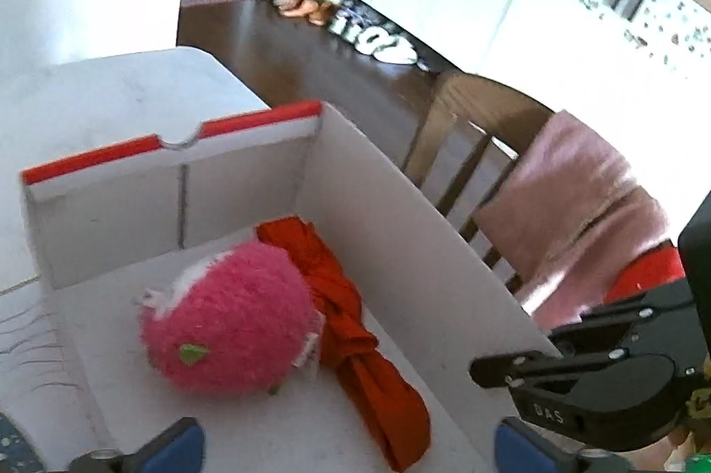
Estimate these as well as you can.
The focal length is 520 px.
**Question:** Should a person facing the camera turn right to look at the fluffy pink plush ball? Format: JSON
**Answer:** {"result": "yes"}

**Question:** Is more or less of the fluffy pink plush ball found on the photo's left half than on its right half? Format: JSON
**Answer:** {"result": "more"}

